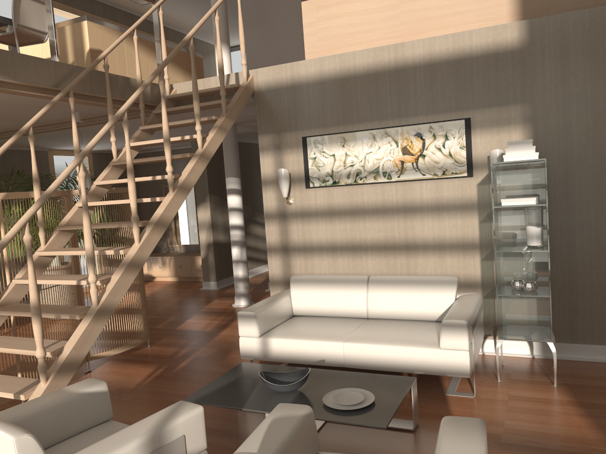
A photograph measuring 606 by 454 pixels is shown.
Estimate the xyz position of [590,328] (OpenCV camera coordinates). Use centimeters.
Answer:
(227, 80, 414)

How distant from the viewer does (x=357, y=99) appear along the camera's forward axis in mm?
4727

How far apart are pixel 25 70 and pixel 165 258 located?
18.2 ft

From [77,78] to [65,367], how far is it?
2499 millimetres

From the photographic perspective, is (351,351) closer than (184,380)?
Yes

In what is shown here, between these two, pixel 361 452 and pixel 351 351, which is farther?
pixel 351 351

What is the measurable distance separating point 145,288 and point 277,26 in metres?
4.97

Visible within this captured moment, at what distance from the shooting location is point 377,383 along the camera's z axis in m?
3.20

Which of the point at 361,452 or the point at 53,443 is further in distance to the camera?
the point at 361,452

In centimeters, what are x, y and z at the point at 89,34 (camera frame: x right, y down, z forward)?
(-242, -219, 596)

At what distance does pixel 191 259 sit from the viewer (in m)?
9.07

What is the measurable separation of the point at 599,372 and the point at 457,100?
2370 mm

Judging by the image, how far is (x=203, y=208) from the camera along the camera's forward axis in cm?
825

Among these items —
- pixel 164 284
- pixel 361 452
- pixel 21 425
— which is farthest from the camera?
pixel 164 284

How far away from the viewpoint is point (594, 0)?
4.07 metres

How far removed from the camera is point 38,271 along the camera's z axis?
12.9ft

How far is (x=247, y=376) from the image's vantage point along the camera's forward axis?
347 cm

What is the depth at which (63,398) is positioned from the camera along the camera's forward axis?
2.58 m

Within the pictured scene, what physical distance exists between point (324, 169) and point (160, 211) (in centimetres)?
169

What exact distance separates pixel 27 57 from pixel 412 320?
12.0ft

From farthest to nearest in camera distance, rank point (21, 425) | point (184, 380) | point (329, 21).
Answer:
point (329, 21) > point (184, 380) > point (21, 425)

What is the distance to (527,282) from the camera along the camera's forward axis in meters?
3.87

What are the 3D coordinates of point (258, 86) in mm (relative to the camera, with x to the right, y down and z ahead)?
(-436, -1373, 5125)
